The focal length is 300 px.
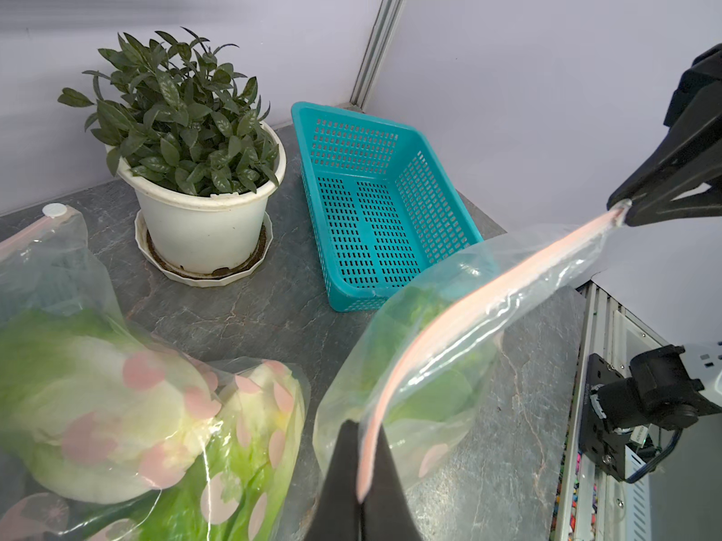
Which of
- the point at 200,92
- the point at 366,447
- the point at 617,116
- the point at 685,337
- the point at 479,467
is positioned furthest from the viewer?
the point at 685,337

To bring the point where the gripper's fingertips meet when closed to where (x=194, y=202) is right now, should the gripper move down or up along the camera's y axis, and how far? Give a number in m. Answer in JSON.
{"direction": "up", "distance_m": 0.106}

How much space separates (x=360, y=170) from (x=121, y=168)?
0.42m

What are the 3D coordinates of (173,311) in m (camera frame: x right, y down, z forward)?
(-0.220, 0.045, 0.349)

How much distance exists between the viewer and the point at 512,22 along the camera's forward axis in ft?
1.92

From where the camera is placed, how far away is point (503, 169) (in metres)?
0.71

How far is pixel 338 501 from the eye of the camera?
0.214ft

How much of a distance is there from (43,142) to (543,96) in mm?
802

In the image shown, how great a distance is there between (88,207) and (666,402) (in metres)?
0.78

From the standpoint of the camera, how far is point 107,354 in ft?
0.64

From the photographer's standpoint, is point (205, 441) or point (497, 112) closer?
point (205, 441)

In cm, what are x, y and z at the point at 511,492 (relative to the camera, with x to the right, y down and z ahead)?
(18.6, 25.9, 38.7)

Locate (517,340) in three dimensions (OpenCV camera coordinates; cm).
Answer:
(27.0, 11.3, 53.6)

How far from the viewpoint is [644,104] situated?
0.54 metres

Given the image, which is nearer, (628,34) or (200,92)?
(200,92)

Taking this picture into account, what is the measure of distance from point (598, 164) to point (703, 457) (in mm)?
523

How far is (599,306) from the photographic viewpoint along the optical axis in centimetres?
69.1

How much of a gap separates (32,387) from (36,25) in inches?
13.01

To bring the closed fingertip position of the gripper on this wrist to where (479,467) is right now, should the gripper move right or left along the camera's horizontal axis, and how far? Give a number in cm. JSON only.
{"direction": "right", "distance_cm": 15.0}

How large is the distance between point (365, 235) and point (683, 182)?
1.316 ft

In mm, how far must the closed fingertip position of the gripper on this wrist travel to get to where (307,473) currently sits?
272

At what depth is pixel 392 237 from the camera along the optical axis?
552mm

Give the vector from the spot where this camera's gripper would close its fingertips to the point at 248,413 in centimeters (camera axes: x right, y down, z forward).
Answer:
(-8.4, 5.4, 13.6)

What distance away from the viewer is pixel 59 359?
0.618 ft

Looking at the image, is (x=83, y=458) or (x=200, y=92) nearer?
(x=83, y=458)

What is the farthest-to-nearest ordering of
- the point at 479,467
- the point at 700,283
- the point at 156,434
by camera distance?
1. the point at 700,283
2. the point at 479,467
3. the point at 156,434

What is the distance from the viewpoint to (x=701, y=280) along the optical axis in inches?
24.24
